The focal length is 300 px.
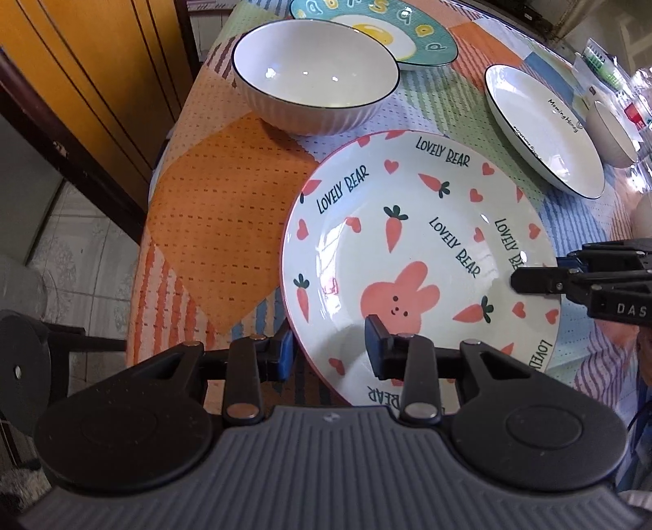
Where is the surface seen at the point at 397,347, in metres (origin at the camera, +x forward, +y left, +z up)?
(0.110, -0.026, -0.036)

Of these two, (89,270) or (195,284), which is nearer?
(195,284)

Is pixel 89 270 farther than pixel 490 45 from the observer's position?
Yes

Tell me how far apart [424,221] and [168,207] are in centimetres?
17.5

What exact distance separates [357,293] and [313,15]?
0.324m

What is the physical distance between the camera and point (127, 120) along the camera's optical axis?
360 millimetres

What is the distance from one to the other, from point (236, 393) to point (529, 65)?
2.073ft

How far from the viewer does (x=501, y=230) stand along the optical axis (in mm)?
203

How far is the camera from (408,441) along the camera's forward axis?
5.1cm

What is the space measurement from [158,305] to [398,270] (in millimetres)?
148

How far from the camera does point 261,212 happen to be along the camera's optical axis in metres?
0.191

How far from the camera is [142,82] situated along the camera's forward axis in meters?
0.366

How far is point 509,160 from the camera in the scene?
261 millimetres

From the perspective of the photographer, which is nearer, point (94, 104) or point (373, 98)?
point (373, 98)

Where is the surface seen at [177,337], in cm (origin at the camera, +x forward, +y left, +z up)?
(15.3, 8.6, -4.9)

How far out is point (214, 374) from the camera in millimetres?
89

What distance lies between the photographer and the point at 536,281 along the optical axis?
0.553 feet

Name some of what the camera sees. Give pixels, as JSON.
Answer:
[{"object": "small pale bowl", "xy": [613, 135]}]
